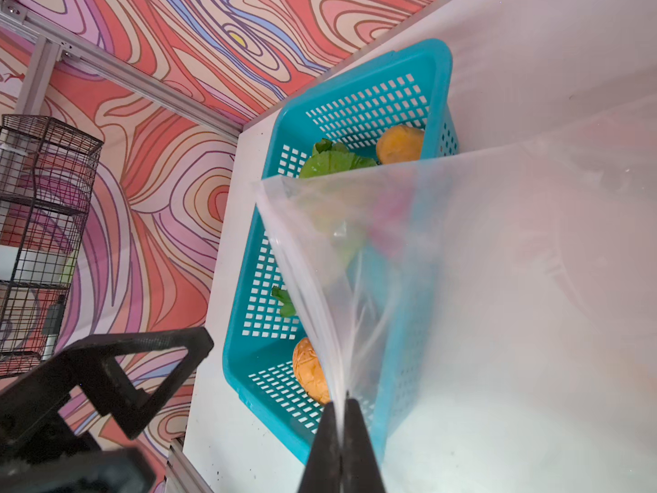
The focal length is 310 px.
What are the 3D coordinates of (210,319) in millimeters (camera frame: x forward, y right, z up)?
(710, -269, -154)

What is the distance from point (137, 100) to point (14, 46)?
0.19 metres

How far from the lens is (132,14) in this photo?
21.67 inches

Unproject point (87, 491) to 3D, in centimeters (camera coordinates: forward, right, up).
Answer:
(10.1, -7.7, -7.3)

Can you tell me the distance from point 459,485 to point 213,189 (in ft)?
2.50

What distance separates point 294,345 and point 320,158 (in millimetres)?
247

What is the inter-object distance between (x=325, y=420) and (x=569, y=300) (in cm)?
23.9

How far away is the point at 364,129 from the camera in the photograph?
385 mm

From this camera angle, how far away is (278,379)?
1.215 ft

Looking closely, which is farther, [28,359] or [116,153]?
[116,153]

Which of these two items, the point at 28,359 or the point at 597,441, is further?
the point at 28,359

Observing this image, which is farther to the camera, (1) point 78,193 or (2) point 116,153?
(2) point 116,153

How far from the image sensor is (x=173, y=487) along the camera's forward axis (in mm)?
650

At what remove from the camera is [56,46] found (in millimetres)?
597

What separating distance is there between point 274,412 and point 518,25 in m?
0.45

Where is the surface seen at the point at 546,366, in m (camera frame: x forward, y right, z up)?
(0.230, 0.170, -0.087)

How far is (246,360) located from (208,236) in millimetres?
468

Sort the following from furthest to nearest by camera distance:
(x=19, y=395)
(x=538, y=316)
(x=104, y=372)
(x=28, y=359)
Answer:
1. (x=28, y=359)
2. (x=538, y=316)
3. (x=104, y=372)
4. (x=19, y=395)

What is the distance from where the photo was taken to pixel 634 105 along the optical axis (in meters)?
0.23

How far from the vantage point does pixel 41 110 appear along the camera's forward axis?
1.936ft

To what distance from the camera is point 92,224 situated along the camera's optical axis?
2.097 ft

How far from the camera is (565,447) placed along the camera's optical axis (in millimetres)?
218

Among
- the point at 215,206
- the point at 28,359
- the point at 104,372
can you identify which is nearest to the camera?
the point at 104,372
